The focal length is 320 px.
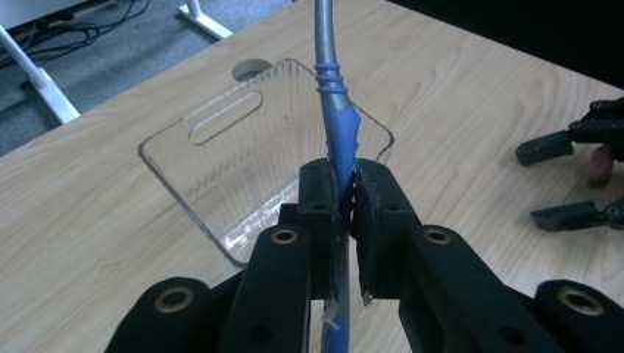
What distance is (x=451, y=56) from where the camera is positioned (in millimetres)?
397

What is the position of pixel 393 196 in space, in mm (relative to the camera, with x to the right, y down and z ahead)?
(21, 5, 83)

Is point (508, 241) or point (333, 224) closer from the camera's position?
point (333, 224)

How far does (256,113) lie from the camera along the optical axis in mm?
213

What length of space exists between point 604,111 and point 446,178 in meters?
0.130

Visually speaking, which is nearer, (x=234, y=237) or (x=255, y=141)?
(x=255, y=141)

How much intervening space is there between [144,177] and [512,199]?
1.088ft

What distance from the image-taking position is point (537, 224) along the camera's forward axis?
254 mm

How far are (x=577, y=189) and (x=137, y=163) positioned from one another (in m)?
0.405

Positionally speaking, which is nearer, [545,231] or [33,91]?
[545,231]

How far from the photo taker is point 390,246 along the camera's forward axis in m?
0.078

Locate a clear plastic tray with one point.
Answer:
(222, 119)

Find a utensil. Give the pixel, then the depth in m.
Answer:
(336,133), 0.089 m

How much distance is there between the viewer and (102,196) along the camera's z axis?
0.287 meters

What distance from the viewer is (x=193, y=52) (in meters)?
1.443

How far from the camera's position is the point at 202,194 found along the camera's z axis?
216mm

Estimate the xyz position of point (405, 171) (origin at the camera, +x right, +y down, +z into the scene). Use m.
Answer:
(0.086, -0.005, 0.294)

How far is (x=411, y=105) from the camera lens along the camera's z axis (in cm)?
34.7

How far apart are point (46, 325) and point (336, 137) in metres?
0.263
